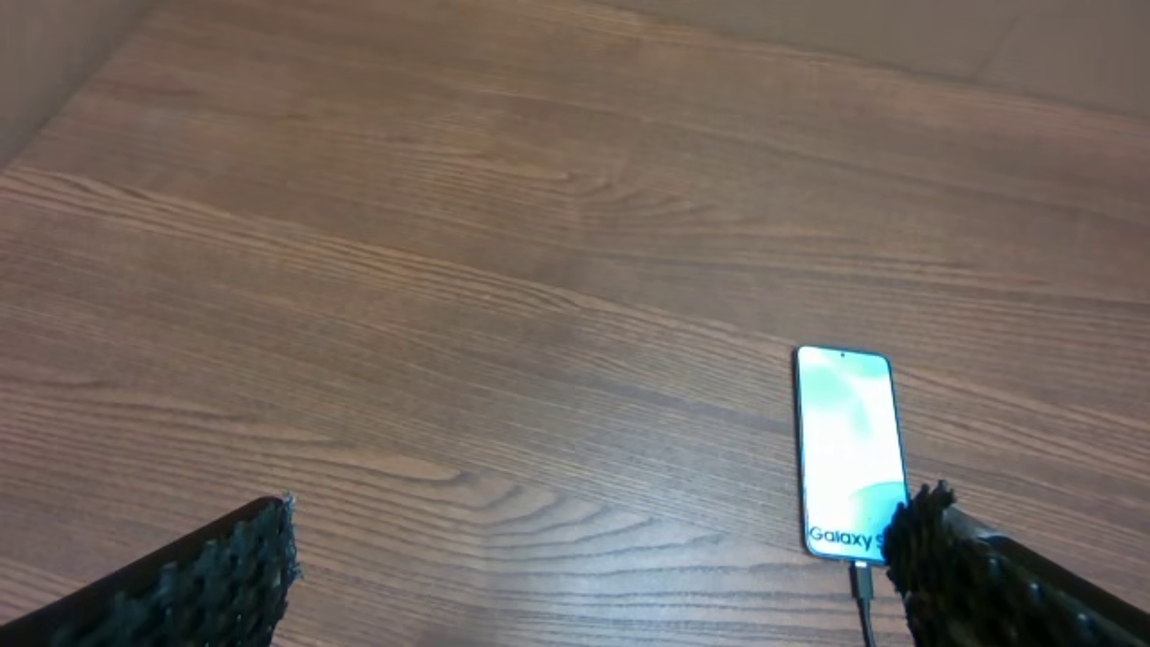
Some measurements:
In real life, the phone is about 6.2 inches long.
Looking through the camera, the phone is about 16.4 inches away.
